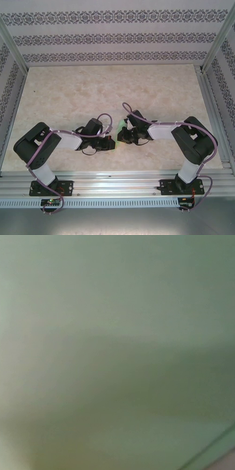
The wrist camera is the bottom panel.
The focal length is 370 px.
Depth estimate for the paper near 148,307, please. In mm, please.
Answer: The depth of the paper near 148,307 is 62 millimetres.
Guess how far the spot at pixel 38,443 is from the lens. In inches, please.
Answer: The distance from the camera to the spot at pixel 38,443 is 3 inches.
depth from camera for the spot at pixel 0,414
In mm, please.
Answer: The distance from the camera to the spot at pixel 0,414 is 90 millimetres.
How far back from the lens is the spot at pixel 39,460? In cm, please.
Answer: From the lens, the spot at pixel 39,460 is about 9 centimetres away.
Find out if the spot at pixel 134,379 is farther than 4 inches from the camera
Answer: No
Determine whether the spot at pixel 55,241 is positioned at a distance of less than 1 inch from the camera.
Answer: No
